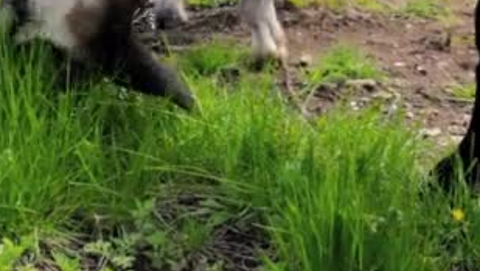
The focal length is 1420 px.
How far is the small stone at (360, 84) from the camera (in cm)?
525.0
